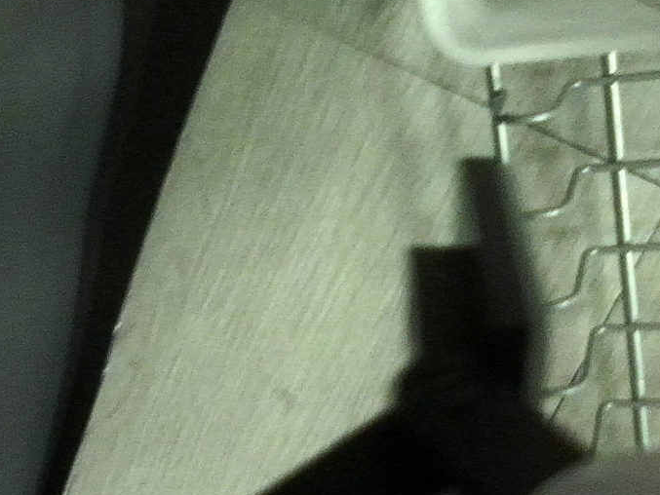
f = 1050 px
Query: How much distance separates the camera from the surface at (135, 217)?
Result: It's about 15.1 in away.
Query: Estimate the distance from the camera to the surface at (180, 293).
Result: The depth is 15.2 in.
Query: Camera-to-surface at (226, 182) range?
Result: Estimated at 14.4 in.
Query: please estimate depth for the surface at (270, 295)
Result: I'd estimate 14.8 in.
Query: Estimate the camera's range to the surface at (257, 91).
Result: I'd say 13.8 in.
